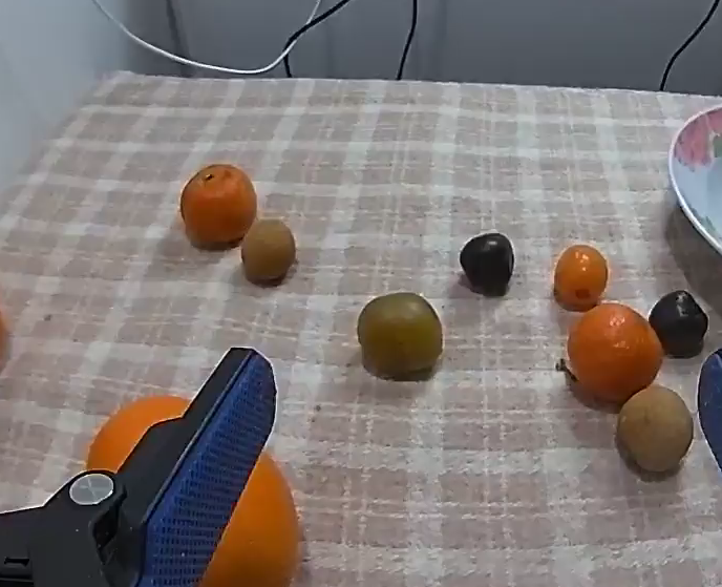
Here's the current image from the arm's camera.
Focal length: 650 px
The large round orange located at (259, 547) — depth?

17.1 centimeters

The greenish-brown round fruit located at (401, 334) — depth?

25.0 centimeters

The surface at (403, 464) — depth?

23.1 centimeters

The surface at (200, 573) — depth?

8.9 centimeters

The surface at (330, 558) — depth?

20.9 centimeters

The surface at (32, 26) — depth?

36.8 centimeters

